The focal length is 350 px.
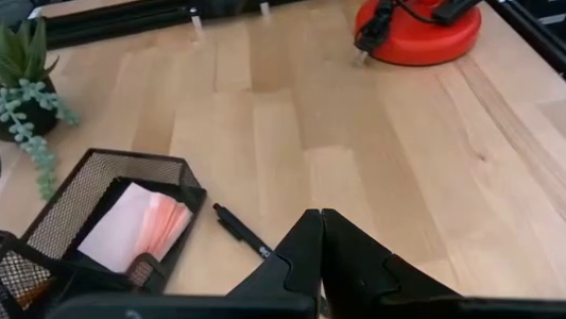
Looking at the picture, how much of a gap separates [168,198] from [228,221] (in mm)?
56

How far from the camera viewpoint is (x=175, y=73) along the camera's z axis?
1.509ft

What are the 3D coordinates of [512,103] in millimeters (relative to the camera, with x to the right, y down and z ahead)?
(229, -56, 344)

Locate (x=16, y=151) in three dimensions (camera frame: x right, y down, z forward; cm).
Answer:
(-31.8, -0.9, 40.4)

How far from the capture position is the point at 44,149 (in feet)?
1.214

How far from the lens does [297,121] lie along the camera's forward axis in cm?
37.0

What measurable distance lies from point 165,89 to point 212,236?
231 millimetres

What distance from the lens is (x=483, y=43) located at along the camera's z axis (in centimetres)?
41.1

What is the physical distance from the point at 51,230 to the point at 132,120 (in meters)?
0.169

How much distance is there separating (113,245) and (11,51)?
245 millimetres

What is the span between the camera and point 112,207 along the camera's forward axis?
1.032 ft

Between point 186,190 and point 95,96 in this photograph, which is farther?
point 95,96

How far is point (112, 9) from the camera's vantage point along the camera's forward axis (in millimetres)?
578

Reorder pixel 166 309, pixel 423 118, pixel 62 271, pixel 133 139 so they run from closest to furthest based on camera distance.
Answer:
1. pixel 166 309
2. pixel 62 271
3. pixel 423 118
4. pixel 133 139

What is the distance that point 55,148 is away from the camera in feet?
1.300

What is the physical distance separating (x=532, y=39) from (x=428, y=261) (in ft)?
1.034

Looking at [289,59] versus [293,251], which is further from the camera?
[289,59]

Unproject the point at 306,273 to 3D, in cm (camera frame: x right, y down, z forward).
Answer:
(0.4, 2.2, 6.5)

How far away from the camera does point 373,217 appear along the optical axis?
28.6 cm

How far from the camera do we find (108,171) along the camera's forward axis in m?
0.327

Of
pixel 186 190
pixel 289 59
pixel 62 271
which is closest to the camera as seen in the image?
pixel 62 271

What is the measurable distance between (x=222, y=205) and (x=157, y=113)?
0.553 feet

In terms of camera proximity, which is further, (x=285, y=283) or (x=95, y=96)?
(x=95, y=96)
